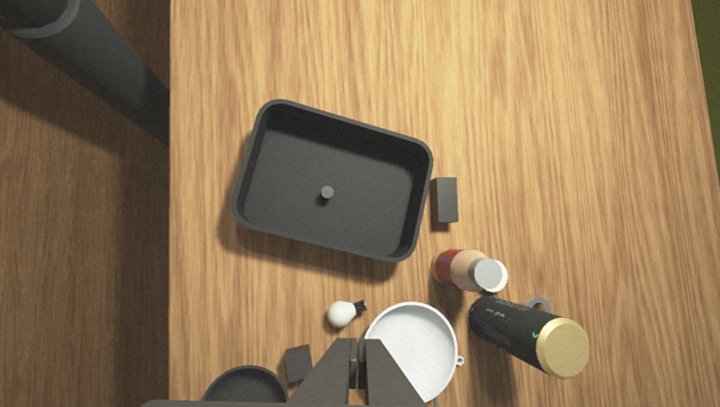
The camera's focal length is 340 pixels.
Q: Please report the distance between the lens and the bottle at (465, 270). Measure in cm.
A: roughly 34.9 centimetres
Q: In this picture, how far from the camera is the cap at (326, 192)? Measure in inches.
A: roughly 15.4 inches
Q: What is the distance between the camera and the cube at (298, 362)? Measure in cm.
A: roughly 36.2 centimetres
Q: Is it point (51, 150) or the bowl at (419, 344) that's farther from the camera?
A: point (51, 150)
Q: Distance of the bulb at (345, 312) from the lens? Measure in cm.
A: roughly 37.5 centimetres
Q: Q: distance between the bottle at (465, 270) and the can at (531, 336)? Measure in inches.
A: roughly 3.2 inches
